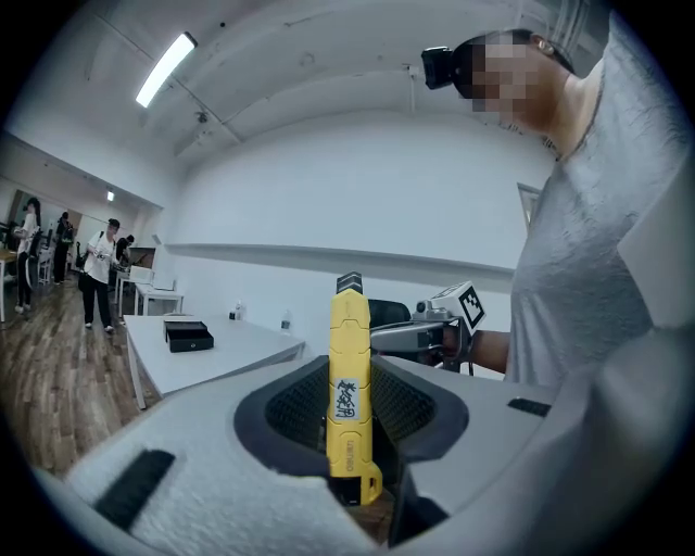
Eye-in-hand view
(1) Point to a yellow utility knife, then give the depth in millimeters.
Solution: (348,403), 90 millimetres
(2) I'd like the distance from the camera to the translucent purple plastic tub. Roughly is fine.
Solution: This photo doesn't show any translucent purple plastic tub.
